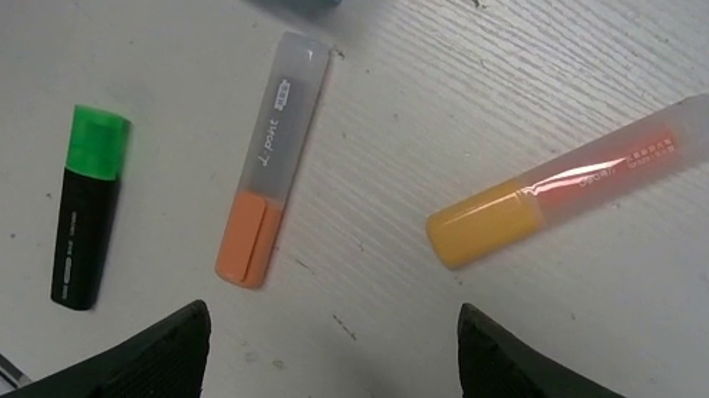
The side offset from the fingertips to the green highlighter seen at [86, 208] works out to 5.1 inches left.
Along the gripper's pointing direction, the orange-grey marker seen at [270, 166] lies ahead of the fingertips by 4.2 inches.
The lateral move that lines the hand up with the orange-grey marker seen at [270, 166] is 1.3 inches left.
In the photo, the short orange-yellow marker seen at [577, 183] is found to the right of the gripper.
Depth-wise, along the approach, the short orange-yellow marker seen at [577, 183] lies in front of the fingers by 3.0 inches.
